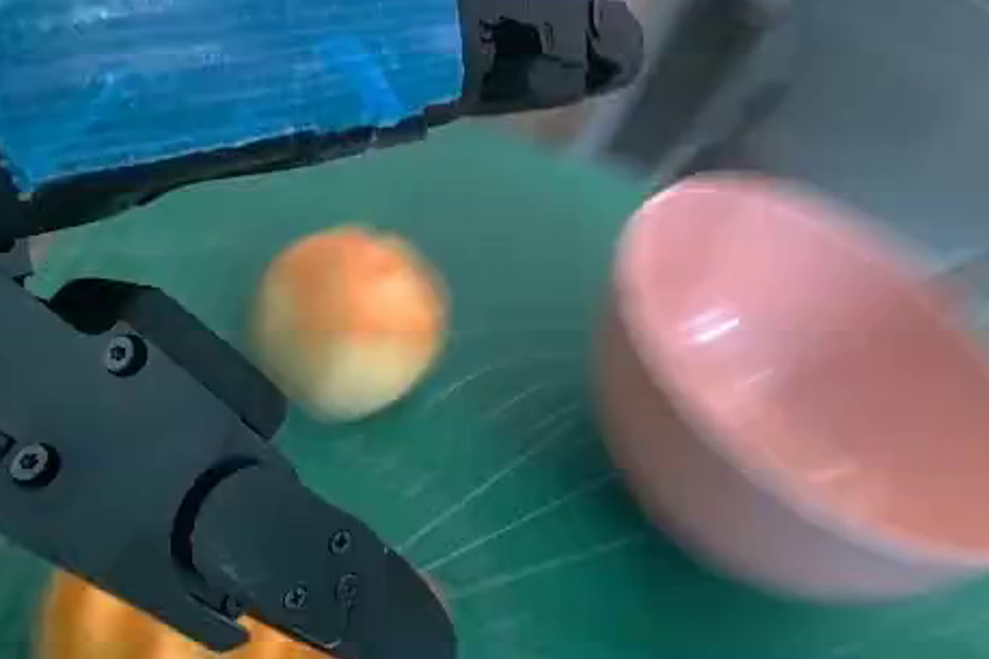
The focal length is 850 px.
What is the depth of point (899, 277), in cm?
39.6
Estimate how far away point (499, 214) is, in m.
0.467
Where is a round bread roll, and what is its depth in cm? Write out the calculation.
Location: (346, 325)
Endpoints: (282, 253), (413, 384)
Size in pixels = √((413 − 282)² + (384 − 253)²) = 185 px
Real size ≈ 7.2 cm
Depth = focal length × real size / size in pixels = 850 × 7.2 / 185 = 33.1 cm
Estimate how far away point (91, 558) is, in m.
0.079
